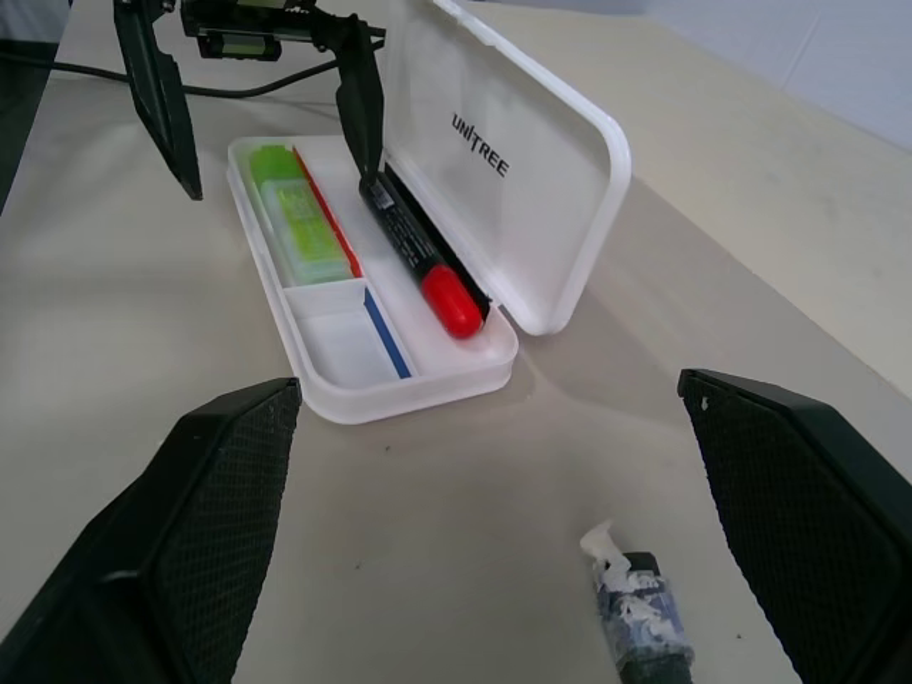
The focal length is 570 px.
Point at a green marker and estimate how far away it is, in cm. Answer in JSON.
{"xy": [315, 255], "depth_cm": 23.2}
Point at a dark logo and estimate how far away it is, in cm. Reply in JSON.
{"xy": [463, 128], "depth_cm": 23.8}
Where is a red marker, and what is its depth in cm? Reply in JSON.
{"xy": [438, 281], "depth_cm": 23.2}
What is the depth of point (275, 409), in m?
0.090
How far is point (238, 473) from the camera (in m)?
0.073
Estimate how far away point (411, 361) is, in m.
0.212
